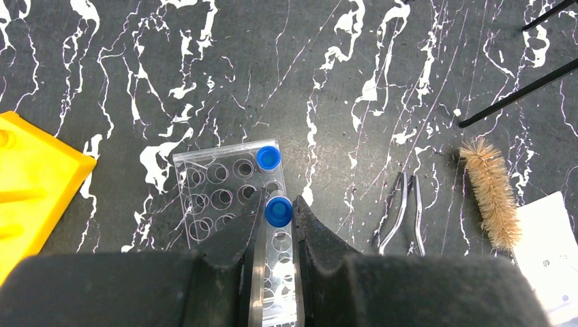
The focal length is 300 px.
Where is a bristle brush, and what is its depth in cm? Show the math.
Pixel: (487, 169)
Endpoints: (476, 139), (509, 249)
Size in the image = √((509 − 476)² + (249 − 139)²) = 115 px
Real size ≈ 9.6 cm
Distance = focal length × real size ÷ size in the image = 300 × 9.6 ÷ 115 = 25.0 cm
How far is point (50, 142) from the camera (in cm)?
22.4
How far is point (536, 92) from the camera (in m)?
0.26
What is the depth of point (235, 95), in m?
0.24
